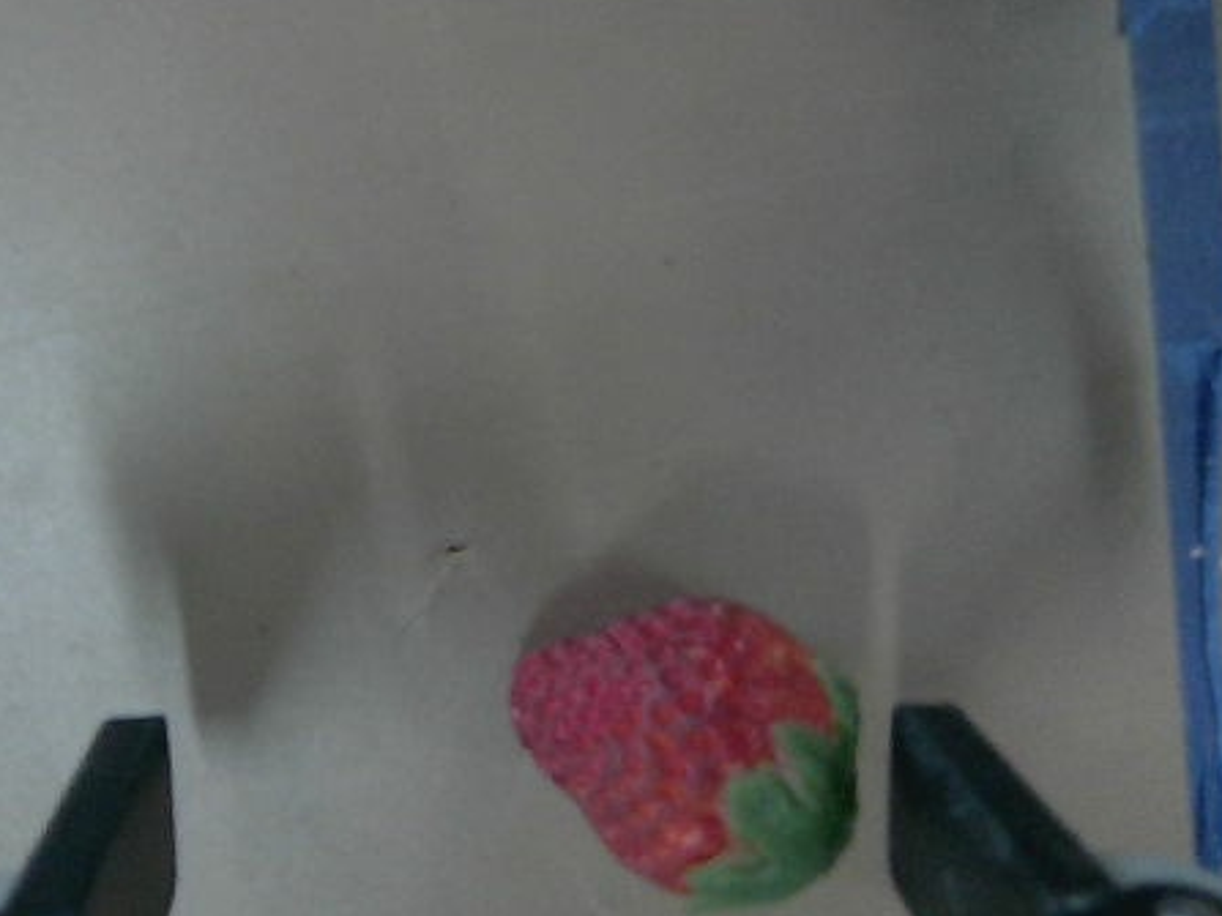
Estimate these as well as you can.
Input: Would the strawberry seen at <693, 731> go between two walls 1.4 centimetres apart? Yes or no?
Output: no
